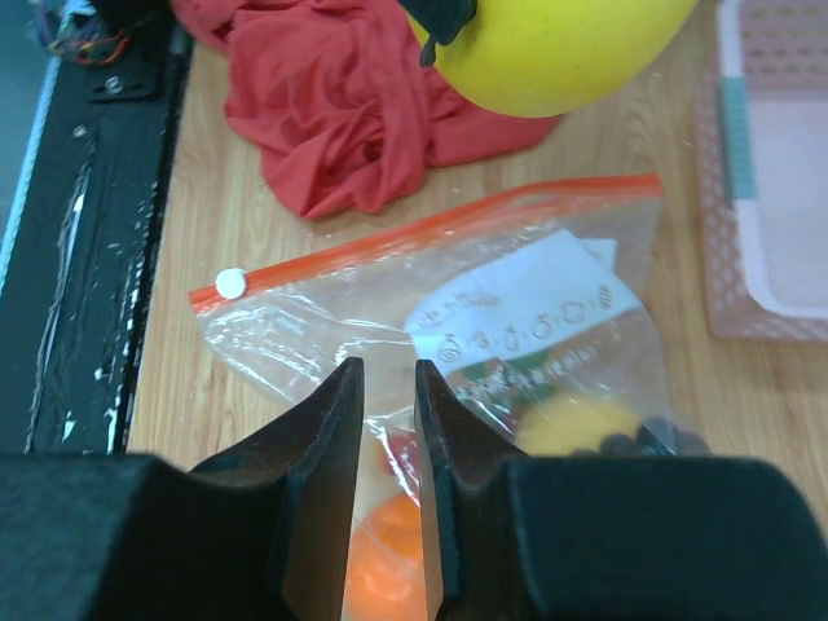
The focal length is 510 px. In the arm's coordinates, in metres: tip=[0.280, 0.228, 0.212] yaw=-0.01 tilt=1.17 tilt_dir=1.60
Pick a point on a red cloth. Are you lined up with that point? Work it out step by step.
Red cloth: pixel (349, 122)
Where the gripper would land if it went straight down: (414, 407)
Offset right in the image ≈ -0.052 m
Offset up in the image ≈ 0.211 m
Image right, in the arm's axes = (cos(yaw), sin(yaw)) = (cos(-0.01), sin(-0.01)) = (1.000, -0.010)
Image up, in the arm's axes = (-sin(yaw), cos(yaw)) = (0.010, 1.000)
Move = offset right × image right + offset up × image up = -0.052 × (1.000, -0.010) + 0.211 × (0.010, 1.000) = (-0.050, 0.212) m
Target = tip + move = (0.280, 0.228) + (-0.050, 0.212) = (0.230, 0.440) m
Length of the move = √((-0.050)² + 0.212²) = 0.218 m
Lined up (within 0.02 m)? 0.218 ≥ 0.02, so no
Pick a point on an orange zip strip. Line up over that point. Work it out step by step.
Orange zip strip: pixel (409, 238)
Where the gripper would land if it went straight down: (414, 407)
Offset right in the image ≈ -0.002 m
Offset up in the image ≈ 0.083 m
Image right, in the arm's axes = (cos(yaw), sin(yaw)) = (cos(-0.01), sin(-0.01)) = (1.000, -0.010)
Image up, in the arm's axes = (-sin(yaw), cos(yaw)) = (0.010, 1.000)
Move = offset right × image right + offset up × image up = -0.002 × (1.000, -0.010) + 0.083 × (0.010, 1.000) = (-0.001, 0.083) m
Target = tip + move = (0.280, 0.228) + (-0.001, 0.083) = (0.279, 0.311) m
Length of the move = √((-0.001)² + 0.083²) = 0.083 m
Already lined up (within 0.02 m)? 0.083 ≥ 0.02, so no
